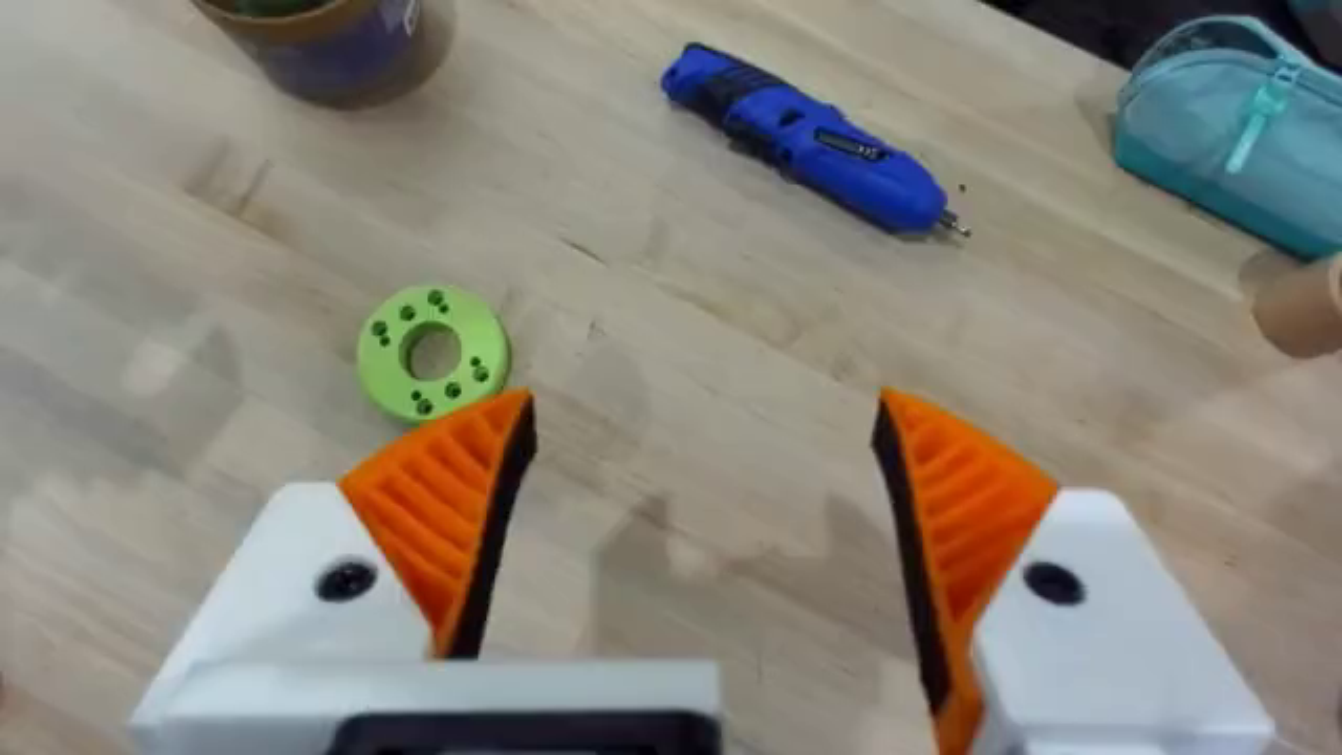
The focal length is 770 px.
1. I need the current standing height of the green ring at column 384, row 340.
0.018 m
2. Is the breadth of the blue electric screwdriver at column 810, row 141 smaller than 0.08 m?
yes
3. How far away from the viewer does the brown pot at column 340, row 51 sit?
0.480 m
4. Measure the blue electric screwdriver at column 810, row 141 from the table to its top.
0.043 m
